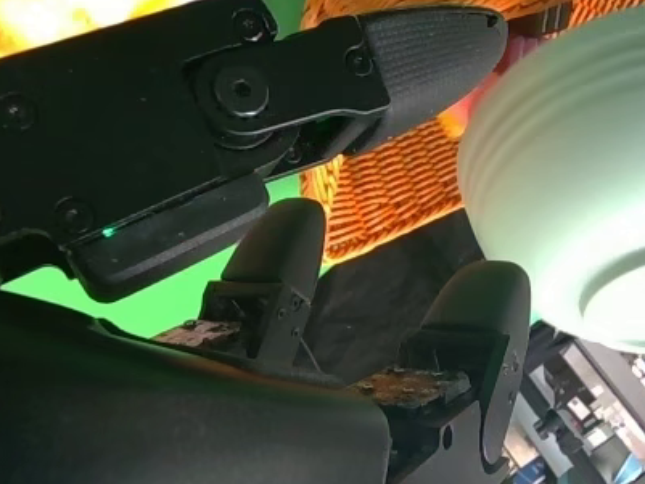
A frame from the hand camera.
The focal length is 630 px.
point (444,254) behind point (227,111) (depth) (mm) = 864
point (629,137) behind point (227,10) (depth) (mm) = 164
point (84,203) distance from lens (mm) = 75
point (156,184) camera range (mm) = 78
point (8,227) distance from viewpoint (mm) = 71
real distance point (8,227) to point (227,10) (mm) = 39
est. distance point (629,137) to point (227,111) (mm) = 221
